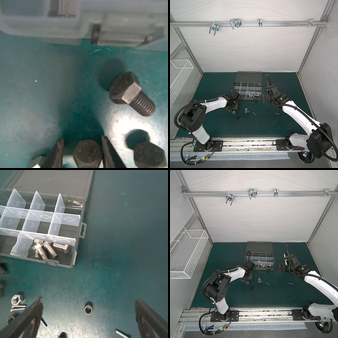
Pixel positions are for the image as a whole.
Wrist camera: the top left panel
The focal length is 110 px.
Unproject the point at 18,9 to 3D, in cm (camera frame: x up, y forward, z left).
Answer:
(5.4, 8.1, 5.1)

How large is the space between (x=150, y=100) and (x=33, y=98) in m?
0.094

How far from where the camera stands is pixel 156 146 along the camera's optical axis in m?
0.089

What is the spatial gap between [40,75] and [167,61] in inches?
4.08

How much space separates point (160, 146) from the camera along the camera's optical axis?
97 millimetres

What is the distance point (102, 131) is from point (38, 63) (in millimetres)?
78

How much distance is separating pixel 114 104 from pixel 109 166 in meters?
0.042

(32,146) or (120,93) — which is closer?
(120,93)

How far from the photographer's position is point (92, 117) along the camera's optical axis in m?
0.094

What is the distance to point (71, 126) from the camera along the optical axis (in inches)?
3.76

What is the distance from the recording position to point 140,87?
0.070 m

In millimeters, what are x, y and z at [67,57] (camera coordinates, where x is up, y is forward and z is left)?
(20, 87, 14)

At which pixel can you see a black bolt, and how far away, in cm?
[87,154], 8.8 cm

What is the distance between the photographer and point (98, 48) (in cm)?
8.6

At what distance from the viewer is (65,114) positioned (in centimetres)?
9.4

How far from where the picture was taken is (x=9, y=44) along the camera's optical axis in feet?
0.280

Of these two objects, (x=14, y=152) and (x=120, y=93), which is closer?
(x=120, y=93)
